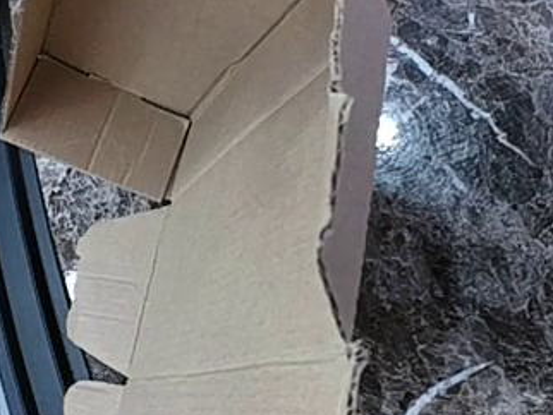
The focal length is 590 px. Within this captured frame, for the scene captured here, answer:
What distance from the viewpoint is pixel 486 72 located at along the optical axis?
281 mm

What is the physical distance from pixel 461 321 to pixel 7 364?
241 millimetres

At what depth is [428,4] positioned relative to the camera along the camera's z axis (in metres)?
0.302

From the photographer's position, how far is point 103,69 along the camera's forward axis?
0.786 feet

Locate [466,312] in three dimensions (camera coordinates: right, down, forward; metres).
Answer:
(0.084, 0.046, 0.248)

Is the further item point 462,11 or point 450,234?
point 462,11

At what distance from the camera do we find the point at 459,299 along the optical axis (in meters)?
0.251

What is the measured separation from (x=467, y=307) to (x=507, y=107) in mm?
102

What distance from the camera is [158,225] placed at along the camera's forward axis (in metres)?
0.260

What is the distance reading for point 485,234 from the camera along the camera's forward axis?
257 millimetres

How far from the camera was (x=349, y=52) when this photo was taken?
4.60 inches

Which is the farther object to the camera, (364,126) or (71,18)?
(71,18)

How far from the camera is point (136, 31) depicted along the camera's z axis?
22.0 centimetres

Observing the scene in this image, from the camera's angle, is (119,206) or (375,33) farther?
(119,206)

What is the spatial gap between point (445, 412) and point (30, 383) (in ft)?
0.718

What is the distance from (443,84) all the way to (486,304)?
112 millimetres

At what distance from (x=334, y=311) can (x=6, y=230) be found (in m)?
0.278

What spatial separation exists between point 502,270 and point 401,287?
4.7 cm

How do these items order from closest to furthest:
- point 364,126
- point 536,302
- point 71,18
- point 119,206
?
point 364,126 < point 71,18 < point 536,302 < point 119,206

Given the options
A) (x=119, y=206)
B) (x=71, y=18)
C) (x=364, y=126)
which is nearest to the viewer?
(x=364, y=126)

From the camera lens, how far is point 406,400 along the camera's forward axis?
0.243m

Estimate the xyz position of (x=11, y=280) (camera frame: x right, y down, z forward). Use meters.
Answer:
(-0.153, 0.039, 0.315)

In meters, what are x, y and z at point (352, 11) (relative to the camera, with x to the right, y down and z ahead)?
(0.016, -0.042, 0.120)
